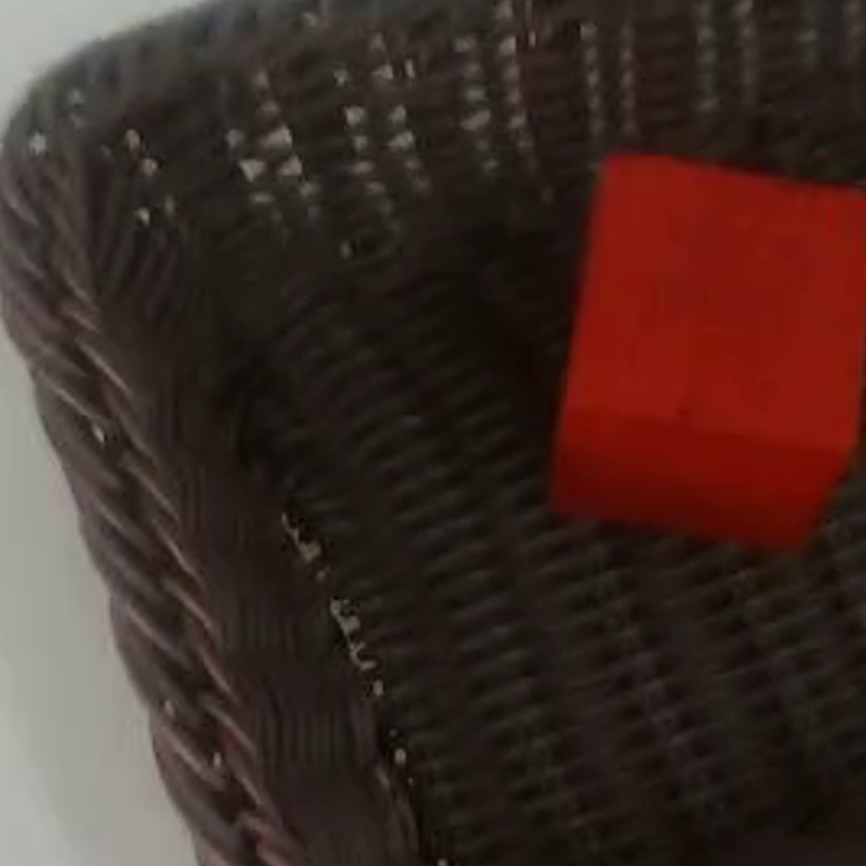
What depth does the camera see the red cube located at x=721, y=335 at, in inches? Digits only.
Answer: 13.1
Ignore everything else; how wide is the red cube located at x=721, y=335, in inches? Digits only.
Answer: 1.9
